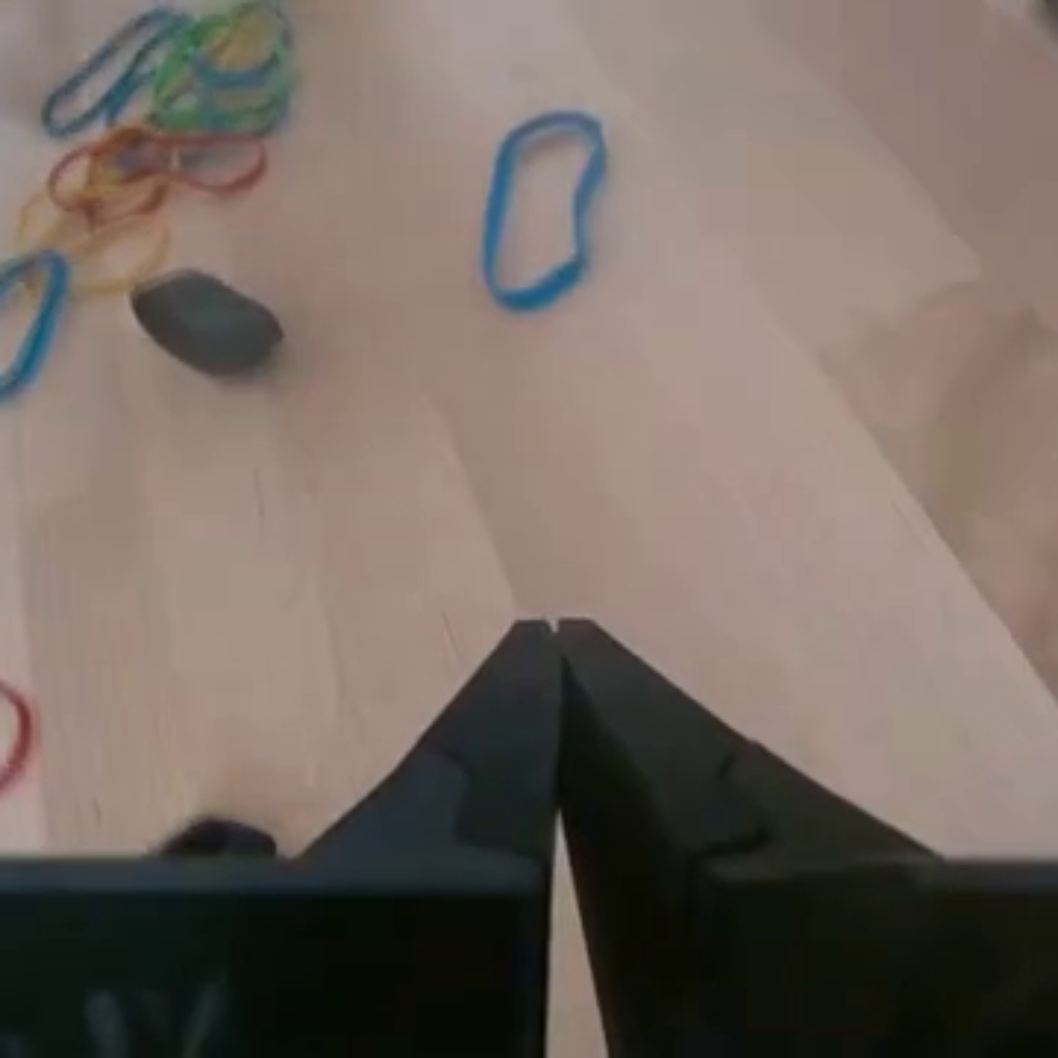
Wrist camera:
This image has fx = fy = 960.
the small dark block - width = 2.7 cm.
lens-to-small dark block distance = 29.2 cm.
